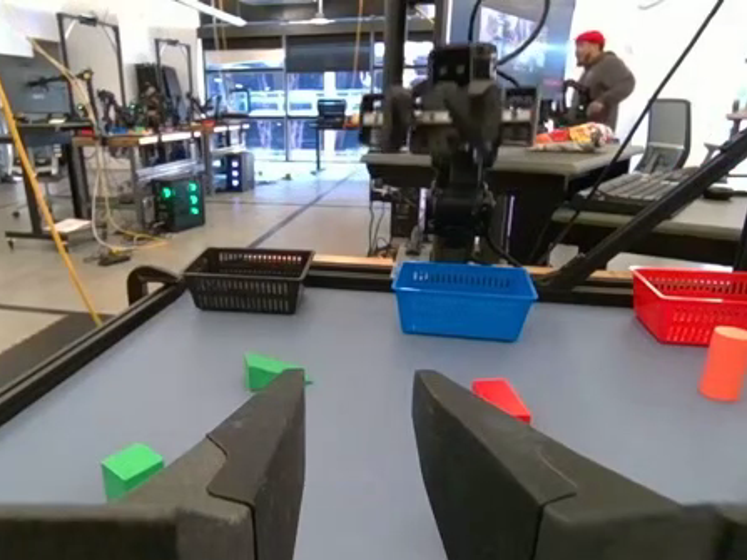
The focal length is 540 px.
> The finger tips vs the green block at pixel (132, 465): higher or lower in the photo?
Higher
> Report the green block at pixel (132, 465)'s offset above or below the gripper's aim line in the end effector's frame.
Down 157 millimetres
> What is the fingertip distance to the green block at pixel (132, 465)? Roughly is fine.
Around 278 millimetres
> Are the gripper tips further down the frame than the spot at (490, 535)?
No
